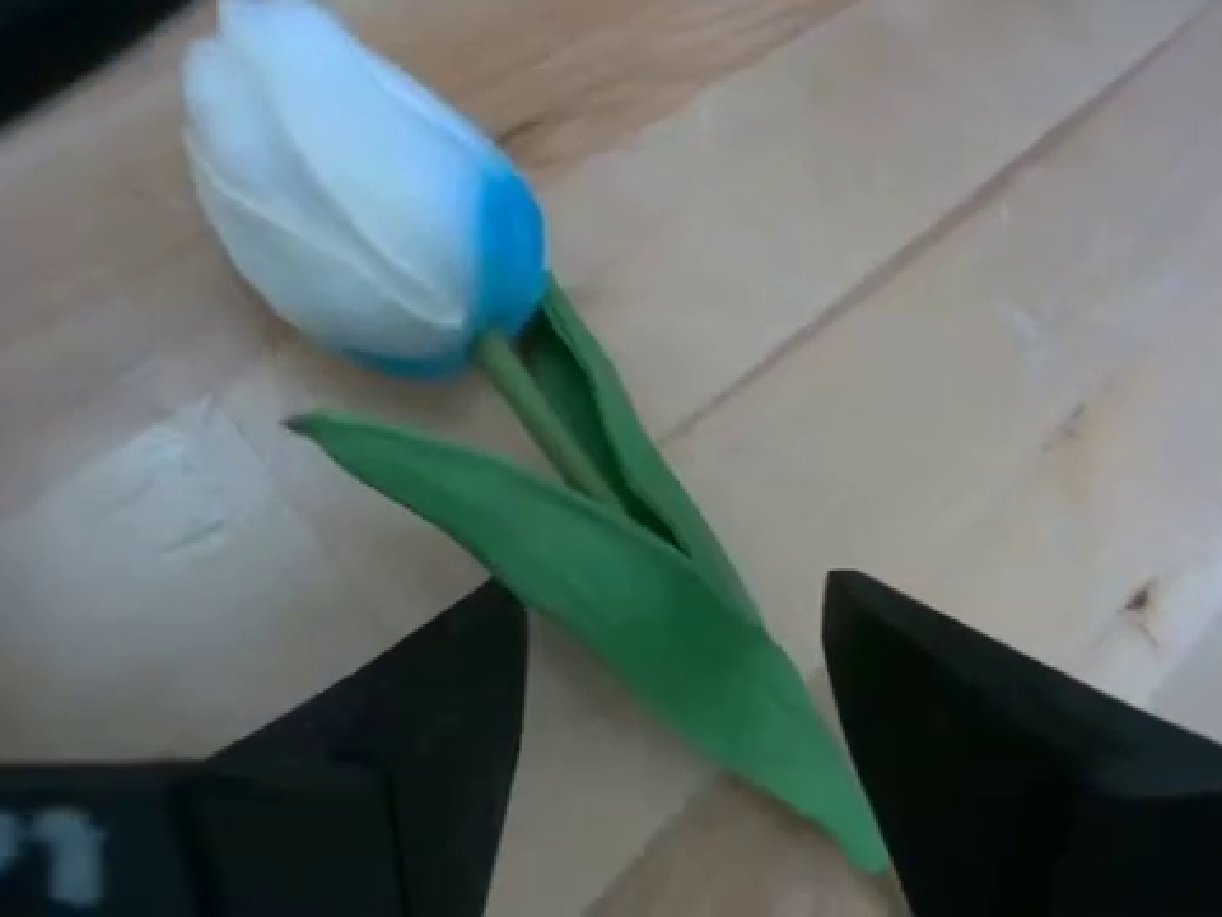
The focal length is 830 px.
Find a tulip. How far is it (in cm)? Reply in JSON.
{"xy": [362, 217], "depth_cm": 8.7}
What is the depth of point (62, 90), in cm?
11.5
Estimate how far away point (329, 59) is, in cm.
9.0
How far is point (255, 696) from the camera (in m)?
0.105
